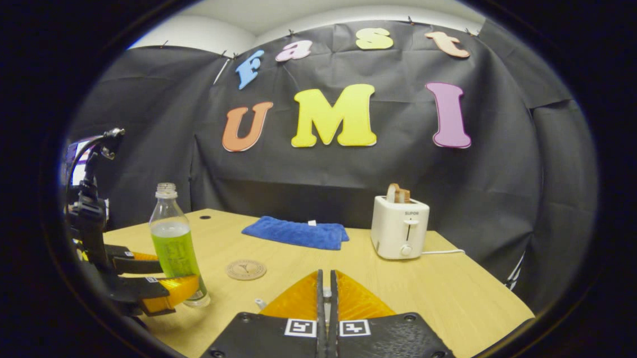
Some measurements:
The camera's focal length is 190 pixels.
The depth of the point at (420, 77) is 24 in.
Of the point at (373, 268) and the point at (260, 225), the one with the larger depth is the point at (260, 225).
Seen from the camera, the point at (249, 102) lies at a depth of 39 in.
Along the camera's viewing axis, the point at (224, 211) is 40 in out.
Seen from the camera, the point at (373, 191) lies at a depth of 27 in.
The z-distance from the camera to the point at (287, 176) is 33 in.
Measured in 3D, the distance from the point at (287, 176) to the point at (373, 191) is 15 in.
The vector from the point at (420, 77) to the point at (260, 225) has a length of 38 in.
